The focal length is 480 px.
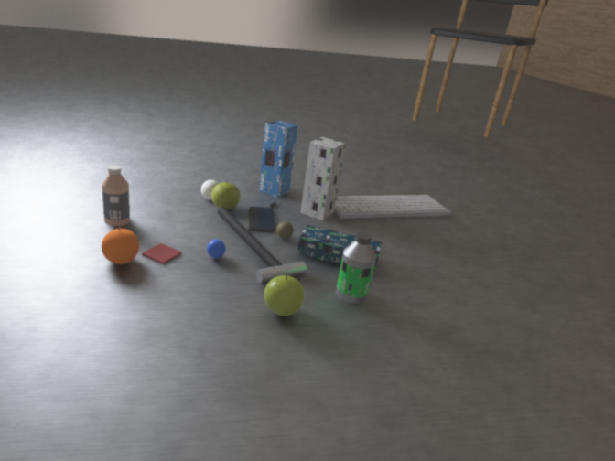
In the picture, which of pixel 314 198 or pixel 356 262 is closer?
pixel 356 262

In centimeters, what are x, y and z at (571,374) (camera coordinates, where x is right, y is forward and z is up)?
(46.0, 87.4, -25.2)

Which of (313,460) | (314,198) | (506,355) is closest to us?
(313,460)

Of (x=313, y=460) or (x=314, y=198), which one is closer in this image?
(x=313, y=460)

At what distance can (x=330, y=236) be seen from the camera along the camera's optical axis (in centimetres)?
113.6

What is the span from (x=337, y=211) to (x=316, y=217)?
7.0cm

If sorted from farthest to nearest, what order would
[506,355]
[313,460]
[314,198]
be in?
[314,198], [506,355], [313,460]

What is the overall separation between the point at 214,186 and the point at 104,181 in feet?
1.018

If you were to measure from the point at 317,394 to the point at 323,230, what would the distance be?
490 millimetres

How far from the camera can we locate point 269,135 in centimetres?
136.4

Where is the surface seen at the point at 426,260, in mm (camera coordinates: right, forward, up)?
(287, 1187, -72)

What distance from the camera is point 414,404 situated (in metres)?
0.751

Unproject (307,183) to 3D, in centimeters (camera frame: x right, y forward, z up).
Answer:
(-0.2, 130.0, 12.9)

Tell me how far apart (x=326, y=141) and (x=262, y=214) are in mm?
260

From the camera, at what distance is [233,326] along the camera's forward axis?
854mm

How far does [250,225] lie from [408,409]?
628mm

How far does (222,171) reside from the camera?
156.3cm

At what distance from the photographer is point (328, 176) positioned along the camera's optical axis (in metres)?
1.263

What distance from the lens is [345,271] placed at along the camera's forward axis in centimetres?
95.7

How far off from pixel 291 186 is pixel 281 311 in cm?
70.8

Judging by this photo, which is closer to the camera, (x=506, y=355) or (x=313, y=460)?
(x=313, y=460)

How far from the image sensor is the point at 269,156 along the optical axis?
4.554 feet

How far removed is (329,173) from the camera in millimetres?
1258
